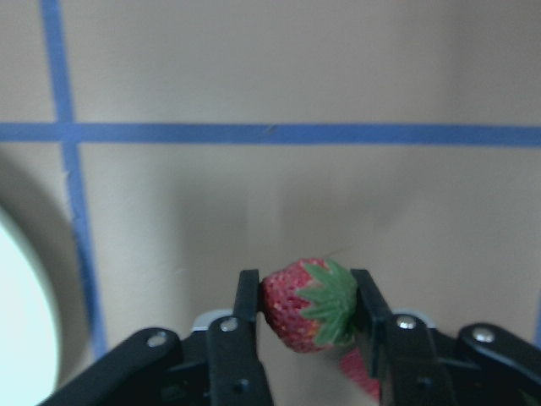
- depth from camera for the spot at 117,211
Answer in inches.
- roughly 7.9 in
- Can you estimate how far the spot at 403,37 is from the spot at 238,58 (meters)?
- roughly 0.073 m
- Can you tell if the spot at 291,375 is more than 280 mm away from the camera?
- no
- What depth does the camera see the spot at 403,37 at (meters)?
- roughly 0.171 m
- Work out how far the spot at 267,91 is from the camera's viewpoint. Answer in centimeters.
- roughly 18.1 cm
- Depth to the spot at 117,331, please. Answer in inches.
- roughly 8.6 in
